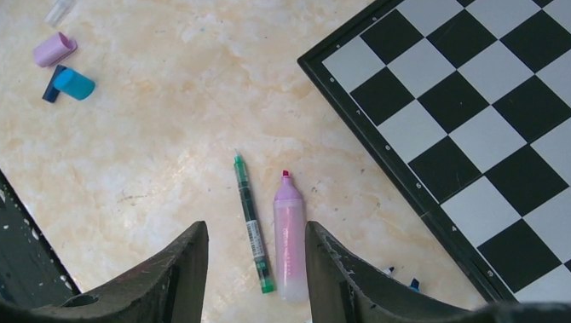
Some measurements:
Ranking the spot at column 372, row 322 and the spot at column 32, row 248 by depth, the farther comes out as the spot at column 32, row 248.
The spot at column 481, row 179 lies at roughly 26 cm from the camera.
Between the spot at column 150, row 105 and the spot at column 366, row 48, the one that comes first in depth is the spot at column 366, row 48.
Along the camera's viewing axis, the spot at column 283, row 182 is 30 cm out.
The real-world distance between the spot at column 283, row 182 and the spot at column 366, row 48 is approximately 13 cm.
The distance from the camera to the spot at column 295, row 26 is 34 cm.
